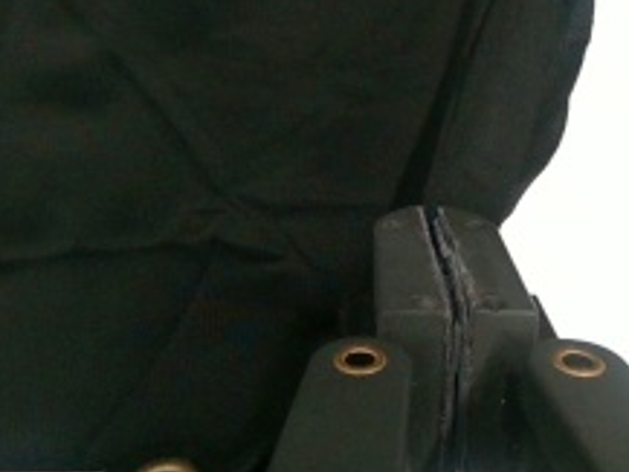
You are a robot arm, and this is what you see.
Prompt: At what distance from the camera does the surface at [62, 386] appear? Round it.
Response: 5 inches

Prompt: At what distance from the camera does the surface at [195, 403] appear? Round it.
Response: 5 inches

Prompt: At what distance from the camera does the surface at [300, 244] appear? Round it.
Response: 5 inches

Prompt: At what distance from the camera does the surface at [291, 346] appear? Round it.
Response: 5 inches

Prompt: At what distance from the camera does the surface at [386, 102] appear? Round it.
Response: 5 inches

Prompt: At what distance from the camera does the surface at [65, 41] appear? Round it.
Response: 6 inches

